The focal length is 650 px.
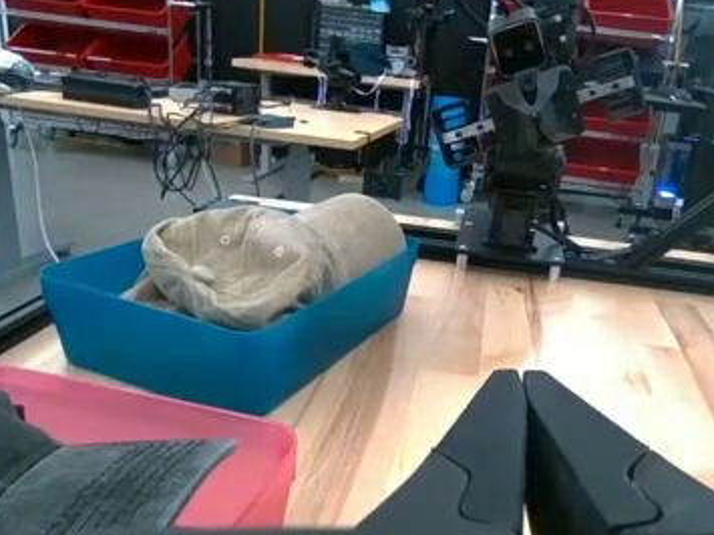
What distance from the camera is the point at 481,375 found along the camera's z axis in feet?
1.675

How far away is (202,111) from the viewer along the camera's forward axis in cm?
228.9

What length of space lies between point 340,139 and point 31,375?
69.53 inches

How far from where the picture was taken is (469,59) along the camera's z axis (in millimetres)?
4867

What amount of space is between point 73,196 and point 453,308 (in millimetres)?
3744

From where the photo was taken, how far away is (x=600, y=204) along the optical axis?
472.9cm

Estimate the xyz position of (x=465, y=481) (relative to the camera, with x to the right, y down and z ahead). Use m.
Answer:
(0.011, 0.022, 0.066)

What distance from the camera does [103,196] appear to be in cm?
400.8

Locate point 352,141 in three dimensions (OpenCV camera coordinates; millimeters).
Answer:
(-4, -389, 2067)

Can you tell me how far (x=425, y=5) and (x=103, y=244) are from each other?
2.927 meters

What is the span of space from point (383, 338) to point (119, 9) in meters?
5.470

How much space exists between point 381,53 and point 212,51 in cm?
138.1

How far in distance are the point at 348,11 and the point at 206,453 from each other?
543.2cm

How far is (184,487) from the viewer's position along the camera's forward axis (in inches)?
8.53

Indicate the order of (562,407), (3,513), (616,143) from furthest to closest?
(616,143) → (3,513) → (562,407)

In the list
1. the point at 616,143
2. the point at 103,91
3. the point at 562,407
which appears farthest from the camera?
the point at 616,143

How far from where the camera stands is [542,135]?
1.787 ft

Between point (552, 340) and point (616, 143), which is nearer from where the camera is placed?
point (552, 340)

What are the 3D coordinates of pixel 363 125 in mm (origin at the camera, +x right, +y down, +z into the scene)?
(31, -504, 2367)

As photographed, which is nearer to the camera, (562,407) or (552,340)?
(562,407)

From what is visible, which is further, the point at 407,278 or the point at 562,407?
the point at 407,278

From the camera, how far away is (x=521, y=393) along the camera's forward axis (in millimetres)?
91

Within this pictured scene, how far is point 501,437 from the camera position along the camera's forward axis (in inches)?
3.00
